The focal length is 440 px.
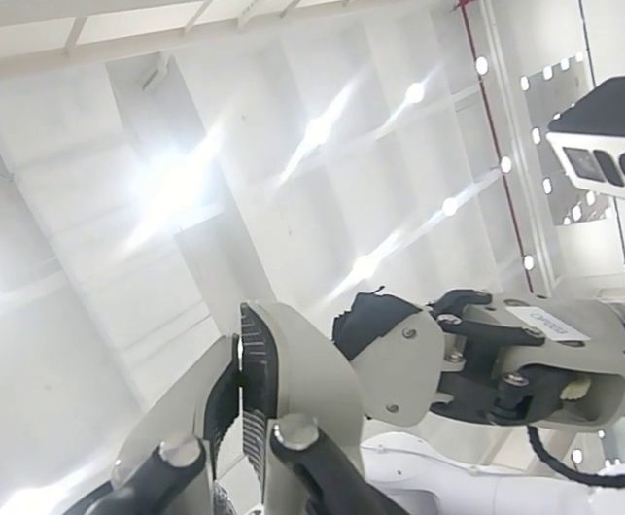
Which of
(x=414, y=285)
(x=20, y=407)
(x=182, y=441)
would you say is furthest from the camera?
(x=414, y=285)

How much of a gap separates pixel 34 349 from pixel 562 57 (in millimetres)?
7791

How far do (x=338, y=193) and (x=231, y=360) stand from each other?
602.0 cm

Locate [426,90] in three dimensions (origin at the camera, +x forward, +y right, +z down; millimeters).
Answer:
(7209, 1568, -2353)

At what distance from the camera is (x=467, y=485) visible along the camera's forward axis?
0.534m

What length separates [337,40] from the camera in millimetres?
6411

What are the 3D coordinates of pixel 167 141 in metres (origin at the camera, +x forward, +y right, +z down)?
(5.214, -1.759, -1.354)

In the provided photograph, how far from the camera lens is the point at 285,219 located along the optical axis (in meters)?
5.613

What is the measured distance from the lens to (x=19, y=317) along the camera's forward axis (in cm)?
381.5

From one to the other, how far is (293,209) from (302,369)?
563.5cm

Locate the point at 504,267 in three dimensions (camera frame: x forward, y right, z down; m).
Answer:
(7.834, 3.082, 0.261)

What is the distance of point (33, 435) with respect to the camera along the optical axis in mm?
3695

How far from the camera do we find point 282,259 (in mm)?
5520

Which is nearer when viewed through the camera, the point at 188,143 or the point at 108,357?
the point at 108,357

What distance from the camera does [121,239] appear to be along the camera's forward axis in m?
4.563

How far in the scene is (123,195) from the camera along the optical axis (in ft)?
15.181

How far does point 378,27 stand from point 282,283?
12.722ft

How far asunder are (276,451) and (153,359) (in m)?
5.042

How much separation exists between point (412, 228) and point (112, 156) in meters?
4.236

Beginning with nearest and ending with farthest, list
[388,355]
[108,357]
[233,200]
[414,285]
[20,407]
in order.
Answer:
[388,355]
[20,407]
[108,357]
[233,200]
[414,285]

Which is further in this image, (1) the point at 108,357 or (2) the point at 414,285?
(2) the point at 414,285

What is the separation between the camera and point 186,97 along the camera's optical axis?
203.73 inches

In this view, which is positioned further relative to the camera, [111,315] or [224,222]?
[224,222]
